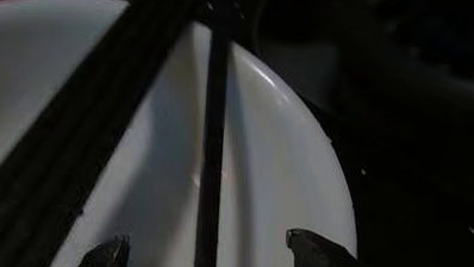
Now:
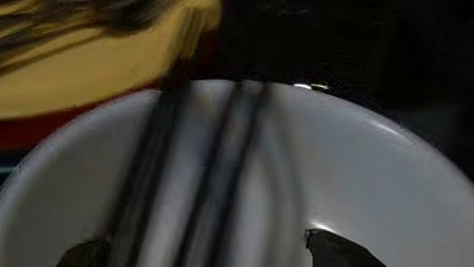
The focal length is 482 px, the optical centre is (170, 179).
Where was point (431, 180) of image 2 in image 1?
[296, 138]
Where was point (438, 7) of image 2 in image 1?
out of view
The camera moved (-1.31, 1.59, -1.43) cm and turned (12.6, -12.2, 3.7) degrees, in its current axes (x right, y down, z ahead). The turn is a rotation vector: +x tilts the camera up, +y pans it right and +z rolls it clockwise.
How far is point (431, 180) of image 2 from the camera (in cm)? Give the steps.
In image 1: (296, 138)
Lens distortion: small
Corrected for the turn = (296, 138) rotated by (-12.6, 12.2, -3.7) degrees = (415, 234)
Parallax in y = 234 - 180 = 54 px
Pixels from centre = 234 - 179 = 55 px
Depth = (focal length * move down - pixels from centre * move ahead) / parallax = (482 * 1.59 - 55 * (-1.43)) / 54 = (766.38 - (-78.65)) / 54 = 845.03 / 54 = 15.6 cm
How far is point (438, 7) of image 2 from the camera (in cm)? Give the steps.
In image 1: out of view, so can't triangulate
Depth ≈ 20.2 cm
